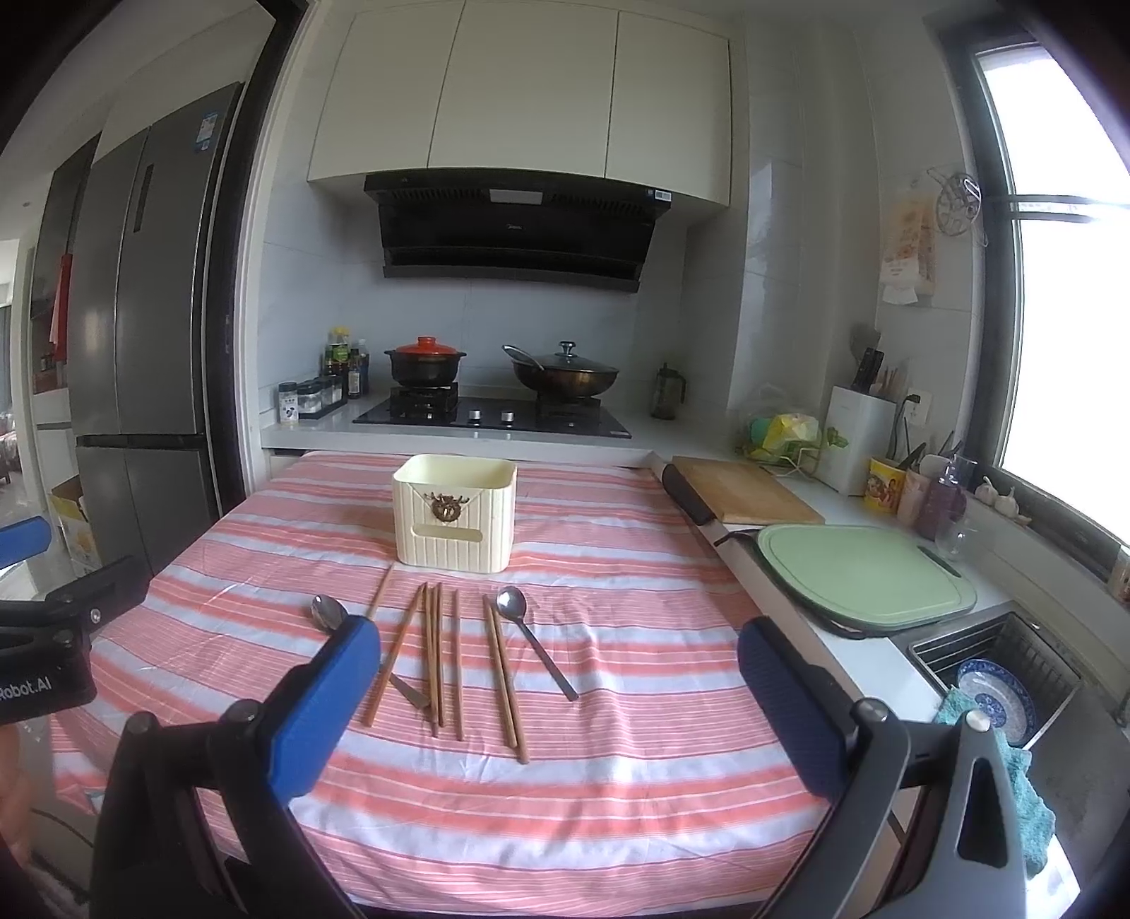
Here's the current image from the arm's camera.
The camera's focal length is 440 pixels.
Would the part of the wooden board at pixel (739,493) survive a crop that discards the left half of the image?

yes

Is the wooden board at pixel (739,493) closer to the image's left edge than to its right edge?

no

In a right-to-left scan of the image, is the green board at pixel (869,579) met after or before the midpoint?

before

